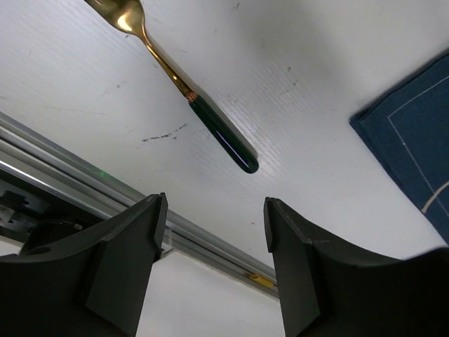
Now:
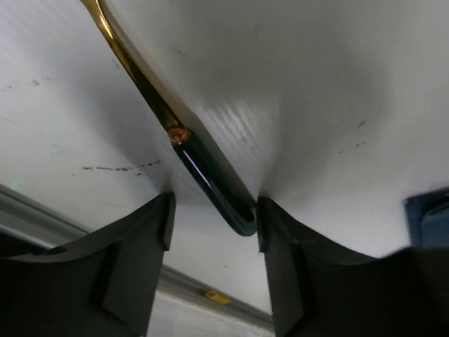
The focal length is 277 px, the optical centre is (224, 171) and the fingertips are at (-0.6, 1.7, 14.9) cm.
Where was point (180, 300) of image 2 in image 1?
[231, 278]
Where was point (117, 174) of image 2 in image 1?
[162, 141]
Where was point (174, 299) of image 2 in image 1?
[224, 278]
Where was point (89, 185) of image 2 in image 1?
[147, 155]
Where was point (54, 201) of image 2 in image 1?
[126, 175]
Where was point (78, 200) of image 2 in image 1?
[140, 171]
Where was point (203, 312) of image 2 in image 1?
[254, 293]
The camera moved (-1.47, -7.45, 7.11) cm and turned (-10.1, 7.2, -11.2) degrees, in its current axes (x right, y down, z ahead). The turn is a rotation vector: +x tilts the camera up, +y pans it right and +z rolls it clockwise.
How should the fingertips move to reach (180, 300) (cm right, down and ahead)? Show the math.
Same point in image 1: (231, 278)
Lens distortion: small
Without the rotation = (231, 278) rotated by (10.1, -7.2, 11.2) degrees = (181, 222)
Parallax in y = 222 − 300 = -78 px
Pixels from centre = 222 − 171 = 51 px
Depth = (focal length × move down − pixels from centre × move ahead) ÷ parallax = (277 × (-7.45) − 51 × 7.11) ÷ (-78) = (-2063.65 − 362.61) ÷ (-78) = -2426.26 ÷ (-78) = 31.1 cm
Right of the camera ≈ -5.0 cm
Down from the camera ≈ 14.6 cm
From the fingertips = (right, down, depth) − fingertips = (-5.0, 14.6, 31.1) − (-0.6, 1.7, 14.9) = (-4.4, 12.9, 16.2) cm
Between the fingers? no
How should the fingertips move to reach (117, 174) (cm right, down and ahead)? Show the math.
Same point in image 1: (162, 141)
Lens distortion: small
Without the rotation = (162, 141) rotated by (10.1, -7.2, 11.2) degrees = (134, 72)
Parallax in y = 72 − 174 = -102 px
Pixels from centre = 72 − 171 = -99 px
Depth = (focal length × move down − pixels from centre × move ahead) ÷ parallax = (277 × (-7.45) − (-99) × 7.11) ÷ (-102) = (-2063.65 − (-703.89)) ÷ (-102) = -1359.76 ÷ (-102) = 13.3 cm
Right of the camera = (x − centre x) × depth ÷ focal length = (117 − 224) × 13.3 ÷ 277 = -5.1 cm
Down from the camera = (y − centre y) × depth ÷ focal length = (174 − 171) × 13.3 ÷ 277 = 0.1 cm
From the fingertips = (right, down, depth) − fingertips = (-5.1, 0.1, 13.3) − (-0.6, 1.7, 14.9) = (-4.5, -1.6, -1.6) cm
Between the fingers? no
